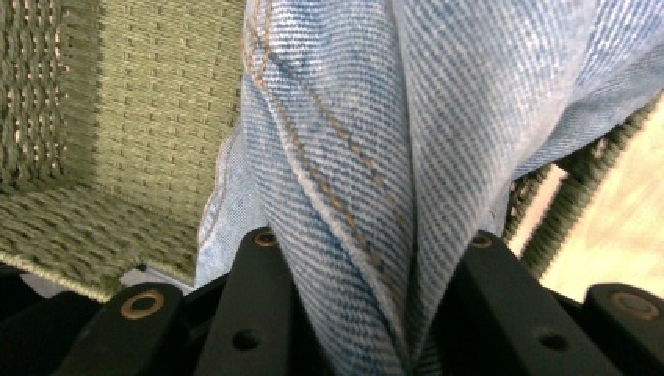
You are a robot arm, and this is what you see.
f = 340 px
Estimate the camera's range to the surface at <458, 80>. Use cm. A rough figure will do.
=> 6 centimetres
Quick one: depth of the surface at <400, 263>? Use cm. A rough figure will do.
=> 7 centimetres
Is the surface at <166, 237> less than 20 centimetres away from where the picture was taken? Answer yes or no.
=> No
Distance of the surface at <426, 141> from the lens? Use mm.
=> 67 millimetres
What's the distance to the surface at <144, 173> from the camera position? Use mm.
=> 312 millimetres
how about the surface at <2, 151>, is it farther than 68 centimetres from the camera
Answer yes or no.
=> No
